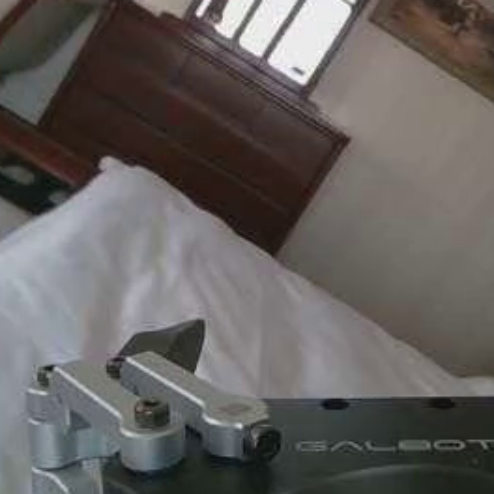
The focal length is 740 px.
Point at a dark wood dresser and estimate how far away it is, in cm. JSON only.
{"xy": [154, 98], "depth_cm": 311.3}
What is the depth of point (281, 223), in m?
3.223
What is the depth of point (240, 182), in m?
3.189
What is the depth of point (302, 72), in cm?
355.6
